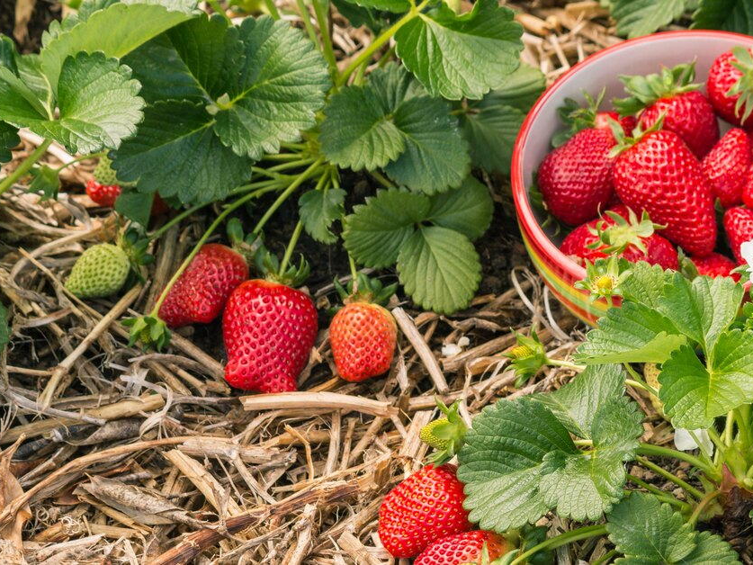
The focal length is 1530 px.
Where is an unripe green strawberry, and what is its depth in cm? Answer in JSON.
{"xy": [98, 271], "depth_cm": 56.6}
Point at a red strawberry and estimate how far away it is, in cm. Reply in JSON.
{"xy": [667, 188], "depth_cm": 53.5}
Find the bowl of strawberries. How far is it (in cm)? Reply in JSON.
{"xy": [680, 156], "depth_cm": 53.8}
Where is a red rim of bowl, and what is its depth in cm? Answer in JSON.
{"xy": [551, 91], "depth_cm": 57.3}
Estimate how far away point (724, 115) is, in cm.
57.8
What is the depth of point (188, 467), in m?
0.537
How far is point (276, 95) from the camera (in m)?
0.548
